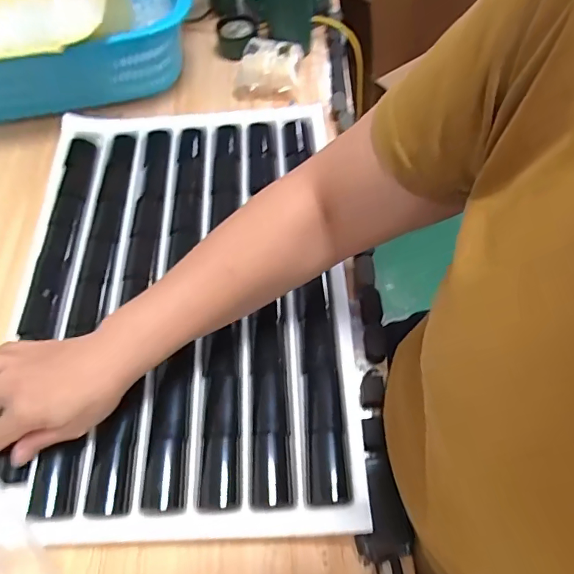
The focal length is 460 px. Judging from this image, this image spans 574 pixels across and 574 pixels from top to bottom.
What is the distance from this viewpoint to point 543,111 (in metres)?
0.213

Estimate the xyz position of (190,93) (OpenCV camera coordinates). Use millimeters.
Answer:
(-141, -279, 697)

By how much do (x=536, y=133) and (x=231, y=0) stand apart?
0.709 m

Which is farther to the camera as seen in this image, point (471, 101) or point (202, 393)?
point (202, 393)

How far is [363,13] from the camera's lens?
996mm

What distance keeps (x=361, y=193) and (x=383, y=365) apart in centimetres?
18.1

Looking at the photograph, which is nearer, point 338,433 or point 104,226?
point 338,433

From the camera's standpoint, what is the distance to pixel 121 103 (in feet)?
2.207

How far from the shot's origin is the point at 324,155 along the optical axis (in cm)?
35.6

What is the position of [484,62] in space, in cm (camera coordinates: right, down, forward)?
(9.6, -10.9, 23.8)

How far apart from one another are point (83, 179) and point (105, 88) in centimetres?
14.4

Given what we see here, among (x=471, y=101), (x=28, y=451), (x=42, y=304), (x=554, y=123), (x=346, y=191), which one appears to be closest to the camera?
(x=554, y=123)

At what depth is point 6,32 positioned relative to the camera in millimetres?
723

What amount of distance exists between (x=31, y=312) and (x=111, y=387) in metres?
0.177

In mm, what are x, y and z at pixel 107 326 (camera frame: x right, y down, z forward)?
(-141, 32, 356)

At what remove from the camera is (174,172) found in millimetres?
576

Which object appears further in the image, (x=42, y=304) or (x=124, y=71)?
(x=124, y=71)

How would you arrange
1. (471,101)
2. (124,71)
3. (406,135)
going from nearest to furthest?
(471,101) < (406,135) < (124,71)

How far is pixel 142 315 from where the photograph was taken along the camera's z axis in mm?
355

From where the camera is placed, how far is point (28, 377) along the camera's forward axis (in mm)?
350

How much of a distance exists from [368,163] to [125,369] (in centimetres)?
23.4

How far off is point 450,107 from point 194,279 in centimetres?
20.9

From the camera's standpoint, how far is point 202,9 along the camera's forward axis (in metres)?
0.818
